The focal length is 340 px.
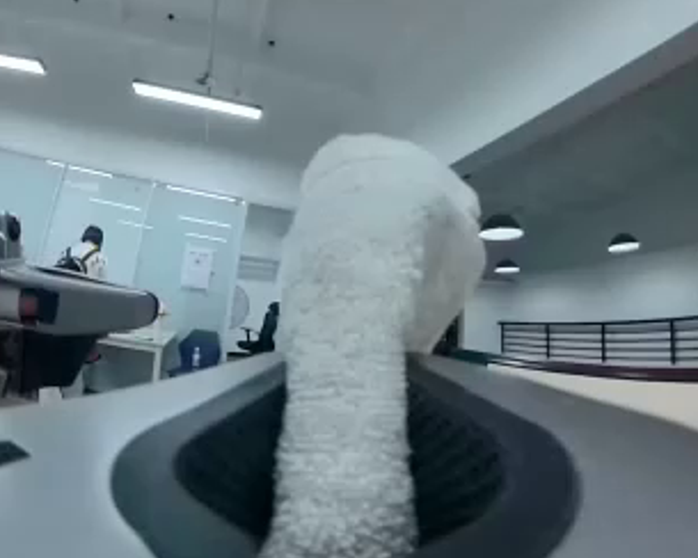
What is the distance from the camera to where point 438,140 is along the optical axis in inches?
88.62

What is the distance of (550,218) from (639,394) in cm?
630.7

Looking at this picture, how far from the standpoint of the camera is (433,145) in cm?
230.1

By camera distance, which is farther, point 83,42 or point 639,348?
point 639,348

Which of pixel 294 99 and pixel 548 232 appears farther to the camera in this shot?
pixel 548 232

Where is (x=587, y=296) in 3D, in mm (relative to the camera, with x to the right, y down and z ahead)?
(4413, 538, 5881)

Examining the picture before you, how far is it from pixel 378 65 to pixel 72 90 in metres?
3.652

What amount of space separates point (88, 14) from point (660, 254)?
8324 mm

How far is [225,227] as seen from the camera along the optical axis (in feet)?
12.417

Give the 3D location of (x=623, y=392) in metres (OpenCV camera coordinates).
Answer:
(0.923, 0.447, 1.039)

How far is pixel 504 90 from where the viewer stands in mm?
1625

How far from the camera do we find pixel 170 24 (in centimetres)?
259.9

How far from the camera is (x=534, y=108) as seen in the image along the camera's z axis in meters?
1.449

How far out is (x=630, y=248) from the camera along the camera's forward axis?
15.022 ft

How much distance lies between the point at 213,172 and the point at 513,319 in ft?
23.244

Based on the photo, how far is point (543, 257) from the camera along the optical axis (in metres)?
6.627

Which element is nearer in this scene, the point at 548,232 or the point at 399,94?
the point at 399,94

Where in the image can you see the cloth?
(367, 280)
